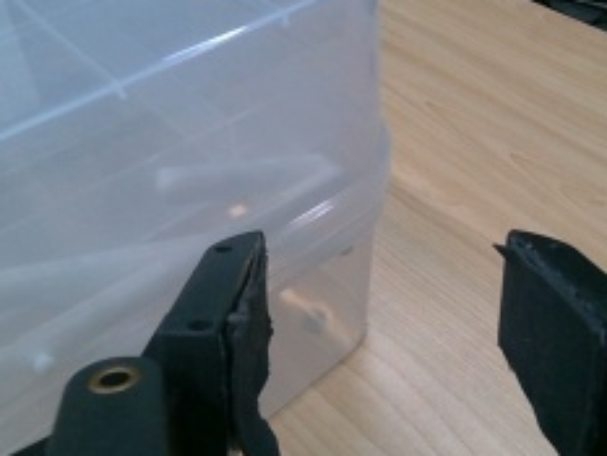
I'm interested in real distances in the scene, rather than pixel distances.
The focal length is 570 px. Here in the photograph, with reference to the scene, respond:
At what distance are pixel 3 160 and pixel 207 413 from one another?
0.263ft

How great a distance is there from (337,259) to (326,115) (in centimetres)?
6.2

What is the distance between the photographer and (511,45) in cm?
44.7

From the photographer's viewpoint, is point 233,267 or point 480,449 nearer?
point 233,267

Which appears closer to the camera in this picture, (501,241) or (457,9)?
(501,241)

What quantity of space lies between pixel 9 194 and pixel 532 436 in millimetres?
222

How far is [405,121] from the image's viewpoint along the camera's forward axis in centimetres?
39.1

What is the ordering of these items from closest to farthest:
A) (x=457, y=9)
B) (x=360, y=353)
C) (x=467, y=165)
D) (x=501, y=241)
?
(x=360, y=353) → (x=501, y=241) → (x=467, y=165) → (x=457, y=9)

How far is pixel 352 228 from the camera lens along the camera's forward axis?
19.8 cm

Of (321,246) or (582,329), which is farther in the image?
(321,246)

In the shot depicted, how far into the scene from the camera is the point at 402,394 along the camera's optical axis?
0.256 m

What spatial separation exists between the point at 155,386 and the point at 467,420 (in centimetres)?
21.3

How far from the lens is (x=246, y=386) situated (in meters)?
0.078

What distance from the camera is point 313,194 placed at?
180 mm

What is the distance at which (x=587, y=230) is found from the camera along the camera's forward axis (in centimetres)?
31.4

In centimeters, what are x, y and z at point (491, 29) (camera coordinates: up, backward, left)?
(16.6, -46.5, -15.7)

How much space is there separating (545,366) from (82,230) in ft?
0.359

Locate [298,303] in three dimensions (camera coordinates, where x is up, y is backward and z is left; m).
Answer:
(-0.028, -0.213, 0.002)

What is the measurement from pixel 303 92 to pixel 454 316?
16.7 cm

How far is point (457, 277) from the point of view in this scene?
298mm

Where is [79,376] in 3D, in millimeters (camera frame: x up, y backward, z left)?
(-17, -67, 26)

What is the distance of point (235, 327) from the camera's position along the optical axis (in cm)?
7.5

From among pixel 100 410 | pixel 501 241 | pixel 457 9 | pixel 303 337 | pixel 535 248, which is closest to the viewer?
pixel 100 410
